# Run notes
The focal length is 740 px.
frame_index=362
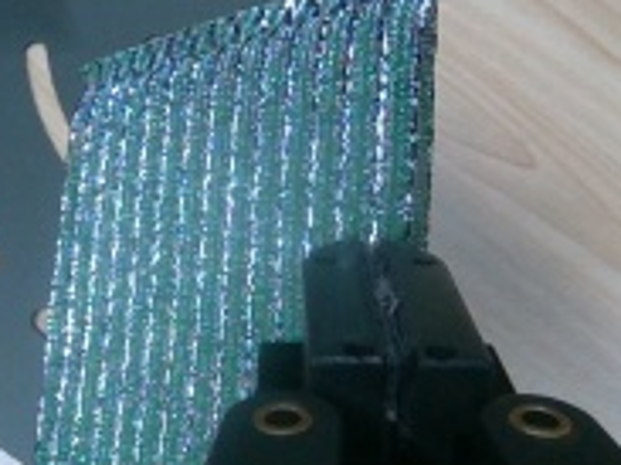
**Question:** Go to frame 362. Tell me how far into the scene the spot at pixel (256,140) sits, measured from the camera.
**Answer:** 14.3 cm.

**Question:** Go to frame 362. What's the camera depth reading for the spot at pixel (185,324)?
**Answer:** 14.7 cm.

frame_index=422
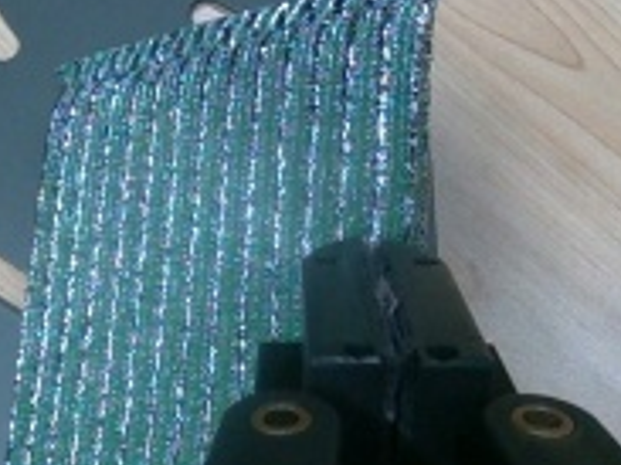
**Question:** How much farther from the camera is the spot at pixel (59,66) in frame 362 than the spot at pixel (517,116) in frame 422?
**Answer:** 6.3 cm.

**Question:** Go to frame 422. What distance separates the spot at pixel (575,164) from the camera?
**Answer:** 18.3 cm.

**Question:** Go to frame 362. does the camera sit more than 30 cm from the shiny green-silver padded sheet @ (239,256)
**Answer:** No.

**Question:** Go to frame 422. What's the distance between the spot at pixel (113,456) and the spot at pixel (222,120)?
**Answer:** 6.8 cm.

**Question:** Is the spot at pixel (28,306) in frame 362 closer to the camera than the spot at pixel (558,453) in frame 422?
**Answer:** No.

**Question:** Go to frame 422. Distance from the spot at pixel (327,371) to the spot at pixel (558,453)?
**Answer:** 2.5 cm.

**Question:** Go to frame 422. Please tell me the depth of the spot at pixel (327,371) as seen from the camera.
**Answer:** 8.0 cm.

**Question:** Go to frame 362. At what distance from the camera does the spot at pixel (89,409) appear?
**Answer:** 16.1 cm.

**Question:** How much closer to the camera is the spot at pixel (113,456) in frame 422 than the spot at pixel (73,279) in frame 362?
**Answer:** 3.4 cm.

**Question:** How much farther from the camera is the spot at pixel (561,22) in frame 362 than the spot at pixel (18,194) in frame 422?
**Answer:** 8.4 cm.

